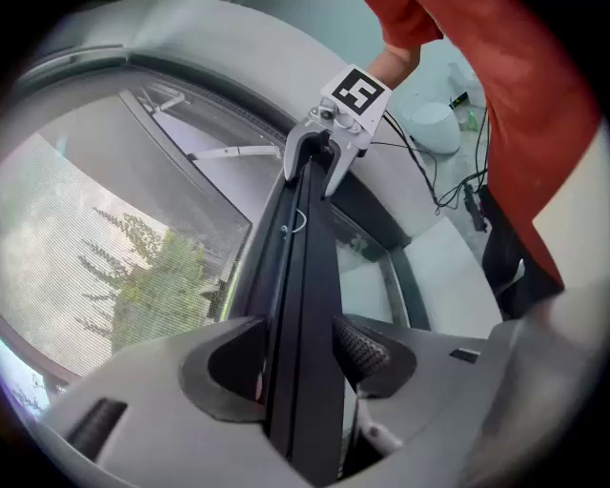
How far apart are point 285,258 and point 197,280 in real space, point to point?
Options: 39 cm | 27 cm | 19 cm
39 cm

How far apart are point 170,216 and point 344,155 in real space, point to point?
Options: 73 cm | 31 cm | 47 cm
47 cm

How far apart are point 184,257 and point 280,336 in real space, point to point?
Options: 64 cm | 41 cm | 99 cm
41 cm

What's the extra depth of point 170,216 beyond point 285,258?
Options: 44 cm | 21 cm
21 cm

